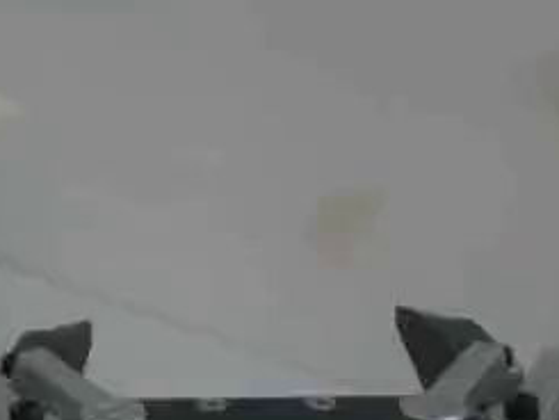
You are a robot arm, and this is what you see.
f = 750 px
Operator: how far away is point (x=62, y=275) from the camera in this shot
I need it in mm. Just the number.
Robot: 698
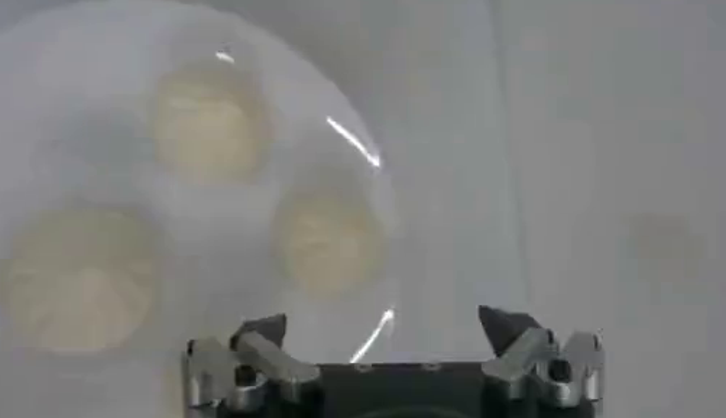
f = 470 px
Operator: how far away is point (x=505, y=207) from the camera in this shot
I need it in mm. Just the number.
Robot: 523
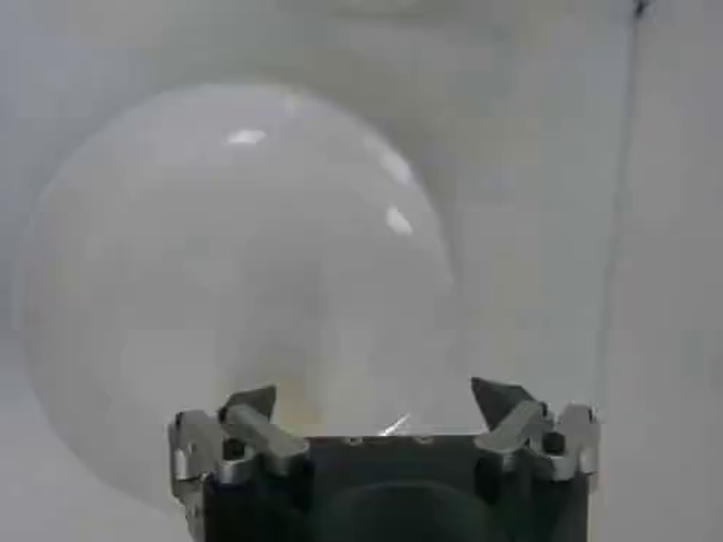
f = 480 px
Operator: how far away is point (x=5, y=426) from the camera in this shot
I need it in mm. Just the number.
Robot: 305
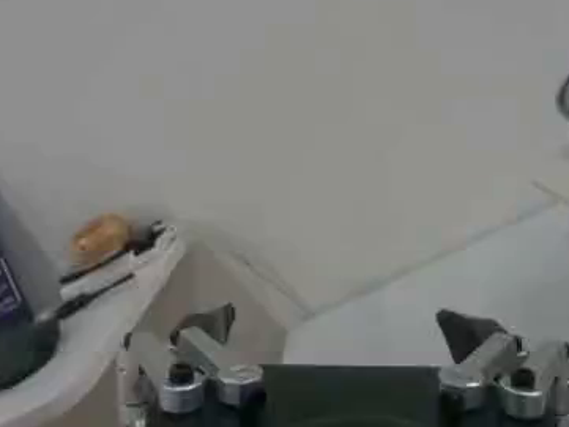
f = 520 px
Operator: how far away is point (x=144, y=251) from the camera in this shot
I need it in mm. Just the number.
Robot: 710
